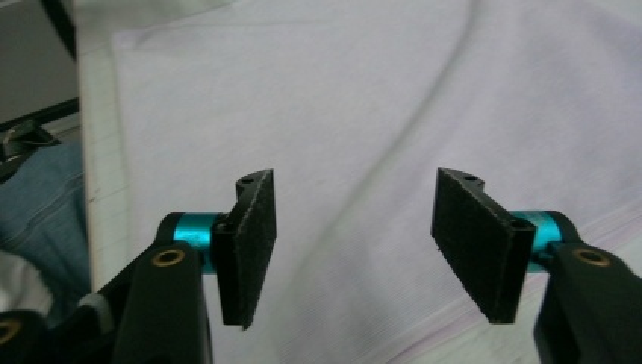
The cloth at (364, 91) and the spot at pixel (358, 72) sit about 2.3 centimetres from each other.
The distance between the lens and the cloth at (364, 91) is 23.9 centimetres.
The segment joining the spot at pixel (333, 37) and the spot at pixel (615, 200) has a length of 22.8 centimetres.
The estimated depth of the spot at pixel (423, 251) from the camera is 16.7 centimetres.
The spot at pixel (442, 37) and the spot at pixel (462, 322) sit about 21.7 centimetres from each other.
